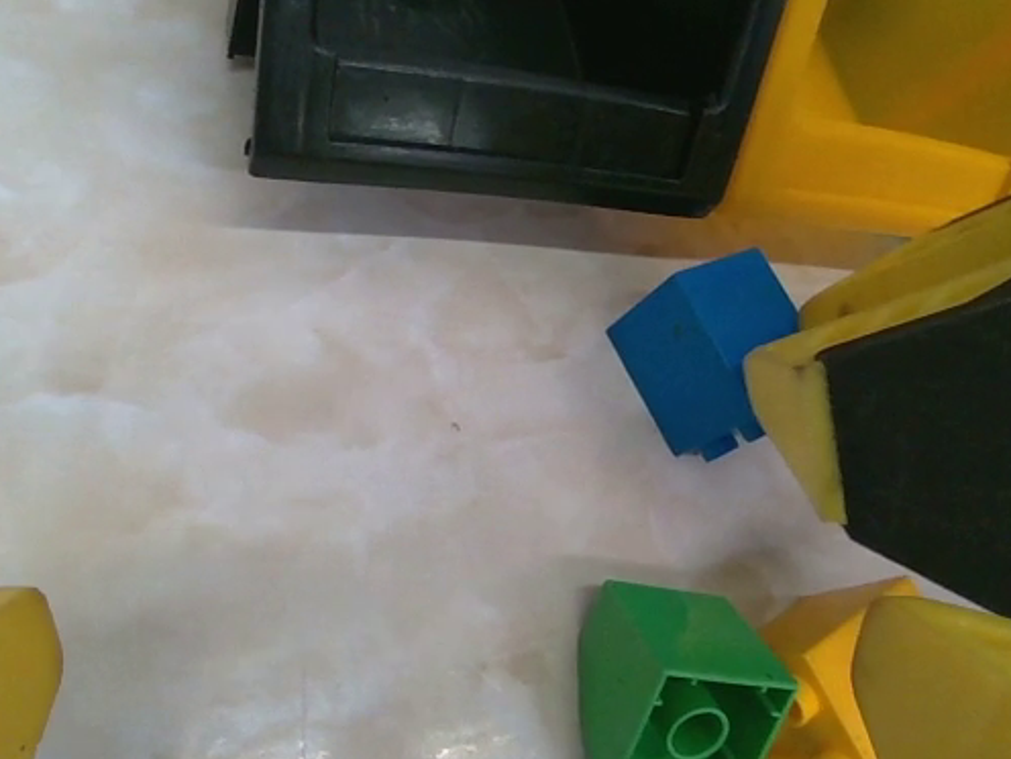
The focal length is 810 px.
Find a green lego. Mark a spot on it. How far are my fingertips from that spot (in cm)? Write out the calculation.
Where the fingertips would meet: at (456, 634), depth ≈ 9.4 cm
Green lego: at (687, 696), depth ≈ 15.5 cm
Forward = object depth - fingertip depth = 15.5 - 9.4 = 6.1 cm
Right of the fingertips ≈ 4.6 cm
Down from the fingertips ≈ 3.5 cm
Distance = sqrt(forward^2 + right^2 + down^2) = sqrt(6.1^2 + 4.6^2 + 3.5^2) = 8.4 cm
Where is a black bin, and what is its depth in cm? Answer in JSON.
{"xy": [581, 64], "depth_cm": 25.3}
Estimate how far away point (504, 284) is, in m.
0.211
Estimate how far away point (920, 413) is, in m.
0.127
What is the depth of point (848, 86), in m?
0.304
